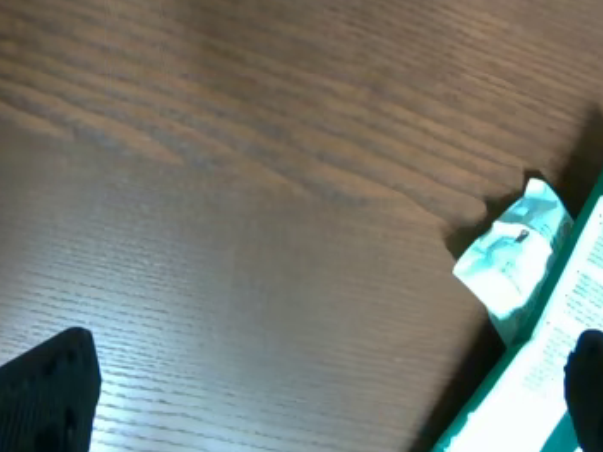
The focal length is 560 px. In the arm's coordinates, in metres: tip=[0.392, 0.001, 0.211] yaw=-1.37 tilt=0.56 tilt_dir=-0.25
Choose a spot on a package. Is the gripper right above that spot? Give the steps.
Package: pixel (504, 262)
Where the gripper would land: (217, 237)
Gap right in the picture ≈ 0.162 m
Gap up in the picture ≈ -0.013 m
Picture right, in the arm's axes = (cos(yaw), sin(yaw)) = (cos(-1.37), sin(-1.37)) = (0.199, -0.980)
Picture up, in the arm's axes = (-sin(yaw), cos(yaw)) = (0.980, 0.199)
Move = gap right × picture right + gap up × picture up = 0.162 × (0.199, -0.980) + (-0.013) × (0.980, 0.199) = (0.019, -0.161) m
Target = tip + move = (0.392, 0.001) + (0.019, -0.161) = (0.411, -0.160) m
Length of the move = √(0.019² + (-0.161)²) = 0.162 m
Lined up (within 0.02 m)? 0.162 ≥ 0.02, so no
